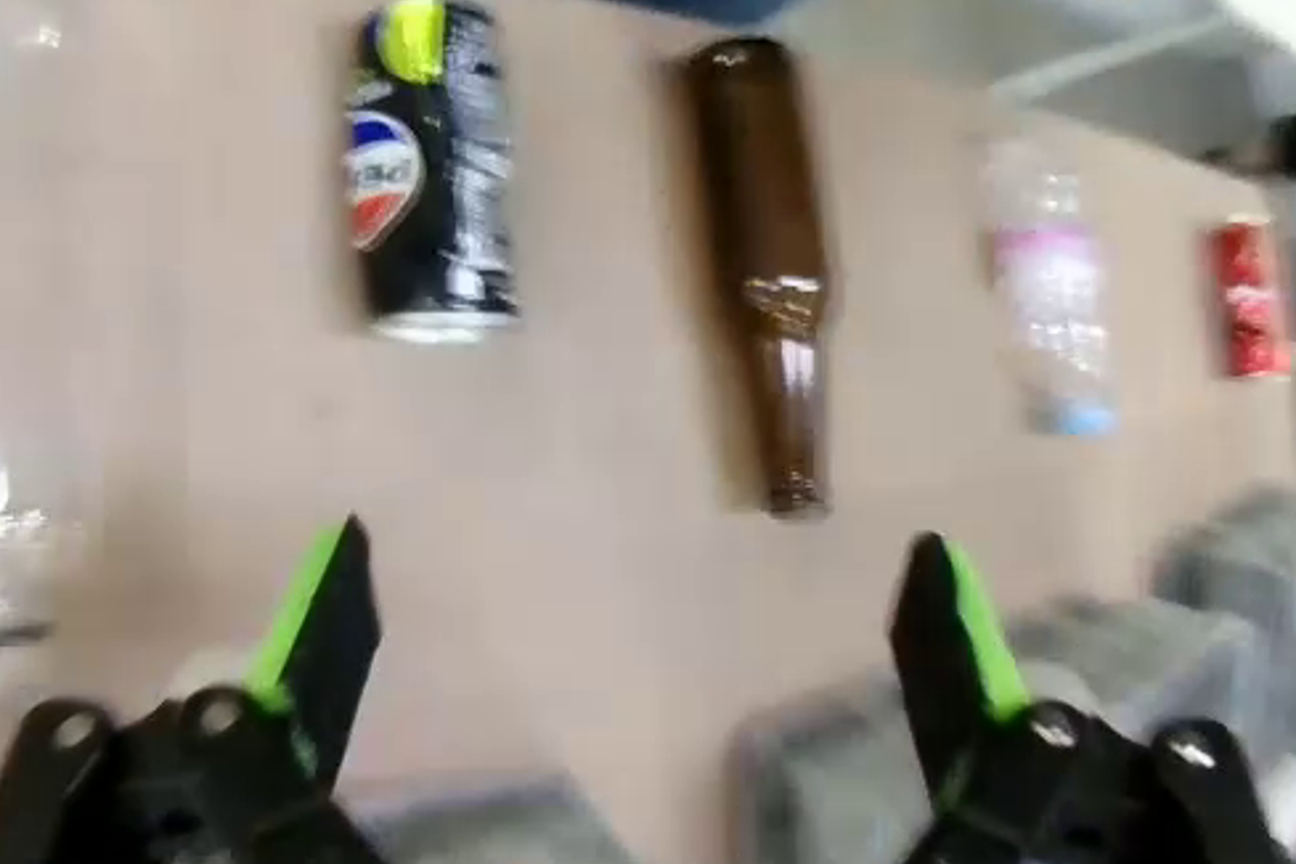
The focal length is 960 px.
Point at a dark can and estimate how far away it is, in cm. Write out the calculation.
Pixel: (433, 165)
Edges: (342, 173), (509, 166)
Size in the image = √((509 − 342)² + (173 − 166)²) = 167 px
Real size ≈ 5.7 cm
Distance = focal length × real size ÷ size in the image = 960 × 5.7 ÷ 167 = 32.8 cm
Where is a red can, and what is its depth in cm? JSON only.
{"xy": [1239, 300], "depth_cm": 61.7}
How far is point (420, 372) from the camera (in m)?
0.343
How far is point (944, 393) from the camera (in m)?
0.471
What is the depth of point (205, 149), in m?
0.317
